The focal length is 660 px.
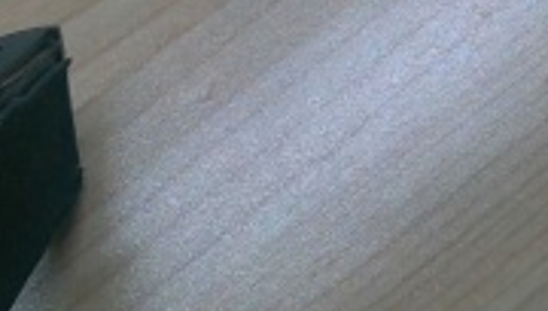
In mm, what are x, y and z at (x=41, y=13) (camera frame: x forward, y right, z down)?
(111, -39, -24)

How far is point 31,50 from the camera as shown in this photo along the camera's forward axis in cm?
8.2

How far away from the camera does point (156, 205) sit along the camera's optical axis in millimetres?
101

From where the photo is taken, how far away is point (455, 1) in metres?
0.110

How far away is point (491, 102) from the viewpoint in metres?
0.104

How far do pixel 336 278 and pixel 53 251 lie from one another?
4.1cm

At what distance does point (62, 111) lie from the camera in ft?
0.284

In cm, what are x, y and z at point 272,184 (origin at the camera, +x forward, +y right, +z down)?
(10.1, 0.0, 0.4)

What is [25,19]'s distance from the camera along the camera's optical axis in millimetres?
111

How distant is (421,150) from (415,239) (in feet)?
0.045

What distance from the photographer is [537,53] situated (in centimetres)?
10.7

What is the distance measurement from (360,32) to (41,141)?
54 mm

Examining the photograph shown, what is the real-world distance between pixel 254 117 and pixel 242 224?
0.017m

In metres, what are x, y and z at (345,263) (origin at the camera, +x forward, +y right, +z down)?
(0.098, 0.011, 0.015)

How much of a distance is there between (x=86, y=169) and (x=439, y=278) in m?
0.055

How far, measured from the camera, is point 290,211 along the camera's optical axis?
0.328 feet

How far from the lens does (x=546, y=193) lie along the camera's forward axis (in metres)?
0.100
